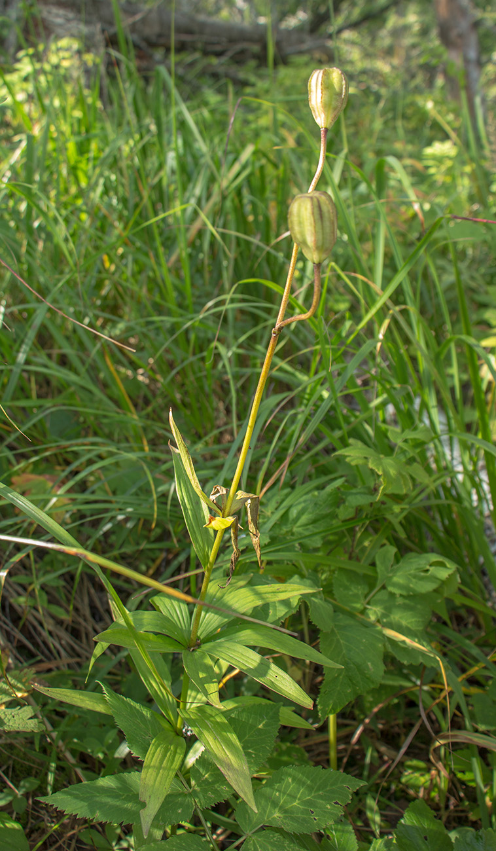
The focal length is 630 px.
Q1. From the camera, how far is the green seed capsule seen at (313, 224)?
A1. roughly 266mm

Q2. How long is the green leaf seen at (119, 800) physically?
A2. roughly 83mm

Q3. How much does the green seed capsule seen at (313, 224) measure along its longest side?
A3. roughly 30mm

